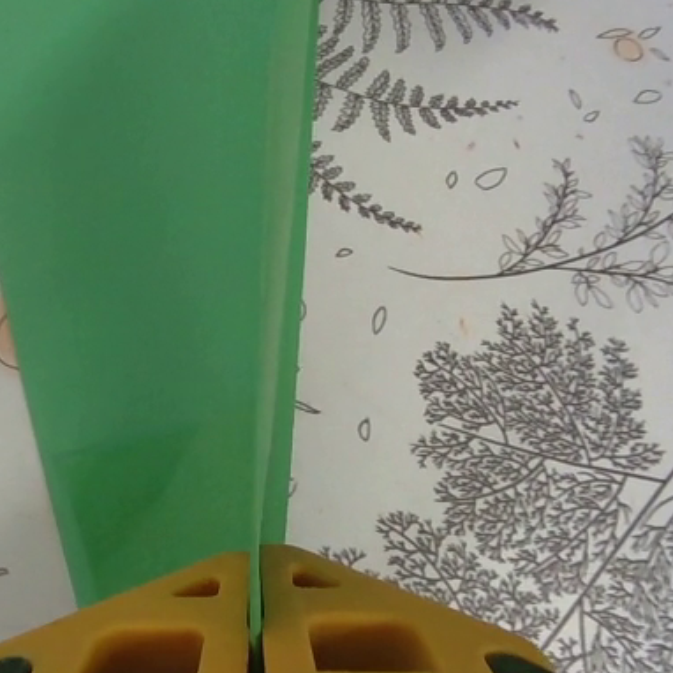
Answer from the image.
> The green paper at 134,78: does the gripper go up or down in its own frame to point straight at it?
up
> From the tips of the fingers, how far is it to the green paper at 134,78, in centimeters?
9.4
